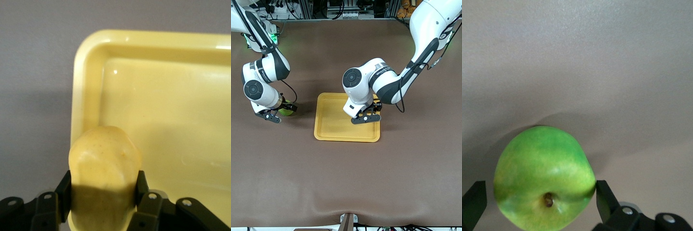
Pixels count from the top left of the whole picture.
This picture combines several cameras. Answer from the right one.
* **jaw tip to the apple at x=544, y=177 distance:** 4.6 centimeters.
